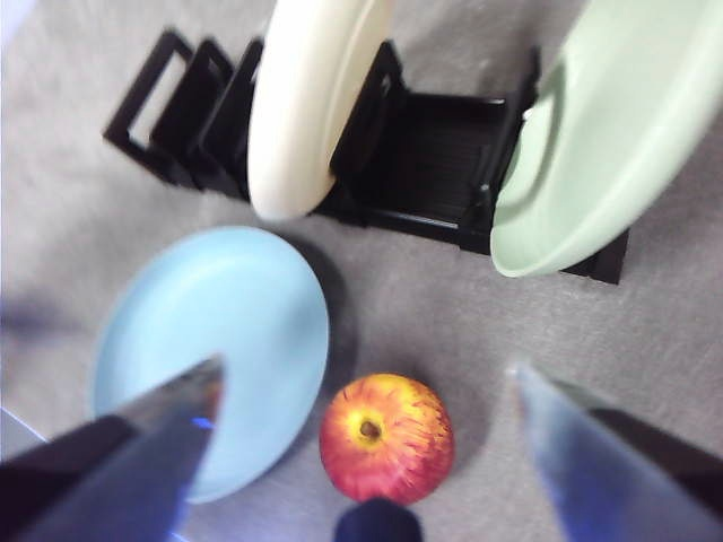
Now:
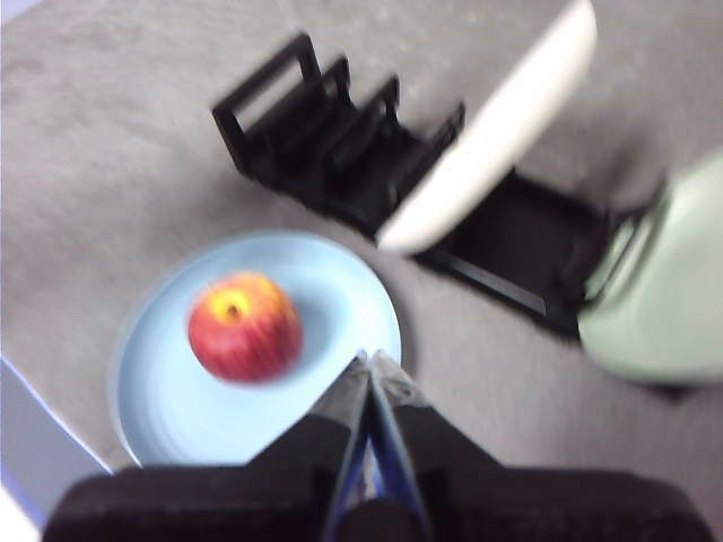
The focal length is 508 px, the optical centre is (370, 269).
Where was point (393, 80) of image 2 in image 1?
[254, 43]
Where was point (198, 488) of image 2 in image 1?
on the gripper
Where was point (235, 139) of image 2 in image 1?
[139, 154]
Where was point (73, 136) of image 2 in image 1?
[26, 200]
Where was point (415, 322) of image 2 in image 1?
[346, 278]
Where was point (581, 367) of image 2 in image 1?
hidden
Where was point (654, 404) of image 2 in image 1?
[594, 290]
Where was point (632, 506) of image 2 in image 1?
on the gripper
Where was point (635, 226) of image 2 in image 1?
[534, 107]
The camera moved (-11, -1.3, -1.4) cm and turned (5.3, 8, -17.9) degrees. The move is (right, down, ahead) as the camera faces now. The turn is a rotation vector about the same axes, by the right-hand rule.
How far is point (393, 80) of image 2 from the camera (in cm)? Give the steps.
Same point in image 1: (254, 43)
Lens distortion: small
With the camera's turn undone = (254, 43) rotated by (-5.3, -8, 17.9) degrees = (253, 55)
Disparity in x = 253 - 393 = -140 px
Pixels from centre = 253 - 370 = -117 px
Depth = (focal length * move right - pixels from centre * move ahead) / disparity = (508 * (-11) - (-117) * (-1.4)) / (-140) = (-5588 - 163.8) / (-140) = -5751.8 / (-140) = 41.1 cm
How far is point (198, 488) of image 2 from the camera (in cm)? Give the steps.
Same point in image 1: it moves with the camera, so can't triangulate
Depth ≈ 5.5 cm
